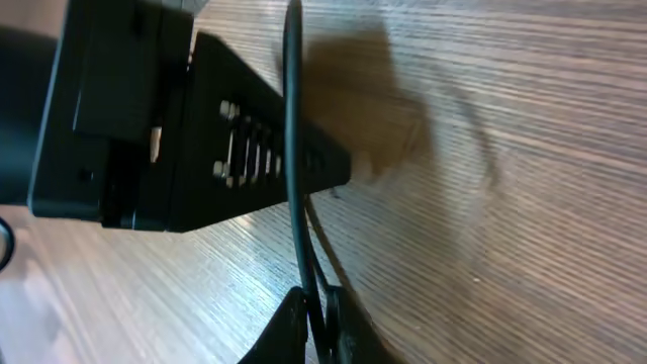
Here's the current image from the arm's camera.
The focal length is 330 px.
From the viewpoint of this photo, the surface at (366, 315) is 15 centimeters away.
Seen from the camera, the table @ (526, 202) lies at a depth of 12 centimeters.
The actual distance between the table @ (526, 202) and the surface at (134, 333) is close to 30 centimeters.
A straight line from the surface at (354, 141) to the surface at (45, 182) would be 12 centimeters long.
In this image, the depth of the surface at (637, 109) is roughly 11 centimeters.
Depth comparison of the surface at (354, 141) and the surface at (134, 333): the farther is the surface at (134, 333).
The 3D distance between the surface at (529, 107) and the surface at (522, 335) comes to 8 centimeters.
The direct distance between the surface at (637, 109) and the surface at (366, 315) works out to 13 centimeters.
